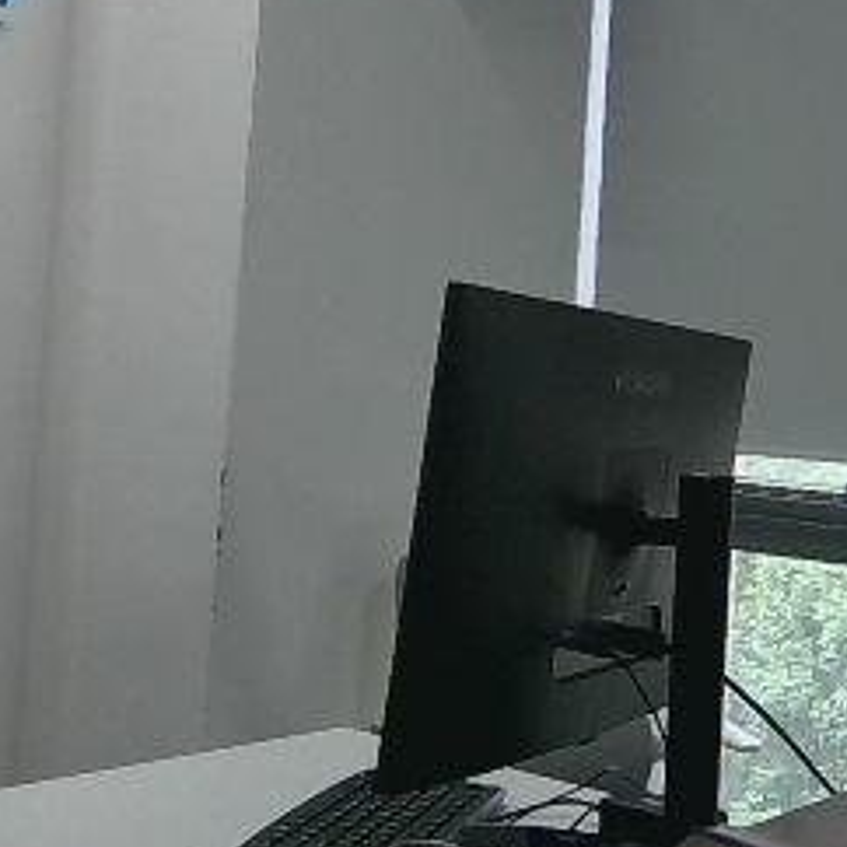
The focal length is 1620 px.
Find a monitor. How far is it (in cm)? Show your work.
Position in the image: (575, 495)
Endpoints: (550, 750), (596, 308)
Span in the image = sqrt((596 - 550)^2 + (750 - 308)^2) = 444 px
Real span: about 31.4 cm
Distance = focal length * real span / span in the image = 1620 * 31.4 / 444 = 114.6 cm
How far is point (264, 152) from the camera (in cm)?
235.8
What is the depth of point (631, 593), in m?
1.239
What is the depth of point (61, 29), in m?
2.486
